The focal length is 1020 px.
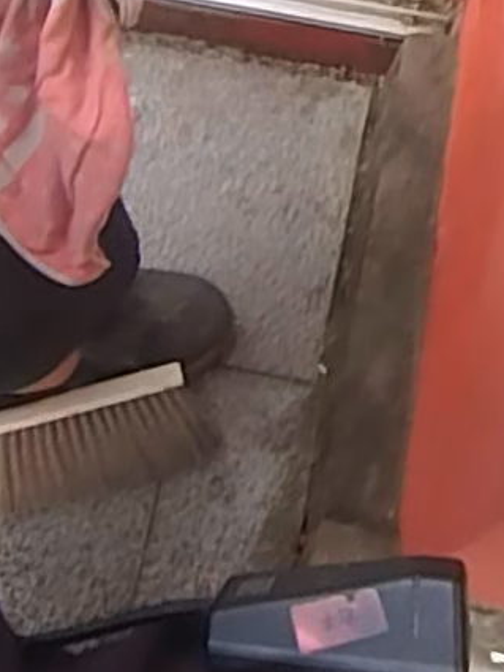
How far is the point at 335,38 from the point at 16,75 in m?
0.53

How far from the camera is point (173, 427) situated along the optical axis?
812mm

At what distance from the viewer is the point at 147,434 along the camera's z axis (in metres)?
0.81

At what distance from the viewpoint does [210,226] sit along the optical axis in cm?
91.3

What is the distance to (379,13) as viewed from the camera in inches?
35.82

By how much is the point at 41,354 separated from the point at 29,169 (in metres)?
0.25

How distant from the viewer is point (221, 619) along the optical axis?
0.29 metres

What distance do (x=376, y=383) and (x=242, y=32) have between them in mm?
370

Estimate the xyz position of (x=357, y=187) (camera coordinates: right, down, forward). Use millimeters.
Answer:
(97, -137, 938)

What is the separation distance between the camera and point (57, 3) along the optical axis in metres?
0.40

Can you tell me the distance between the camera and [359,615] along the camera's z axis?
27.6 centimetres

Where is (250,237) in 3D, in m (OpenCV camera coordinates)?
(-0.002, -0.088, 0.911)

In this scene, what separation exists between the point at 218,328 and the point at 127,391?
107mm

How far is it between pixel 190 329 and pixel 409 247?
0.19 meters

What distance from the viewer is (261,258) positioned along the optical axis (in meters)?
0.91

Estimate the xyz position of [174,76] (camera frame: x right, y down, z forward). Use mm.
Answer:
(-74, -247, 955)

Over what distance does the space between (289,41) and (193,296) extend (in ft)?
0.89

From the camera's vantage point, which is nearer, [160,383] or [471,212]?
[471,212]

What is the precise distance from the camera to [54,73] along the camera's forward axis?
41.5cm
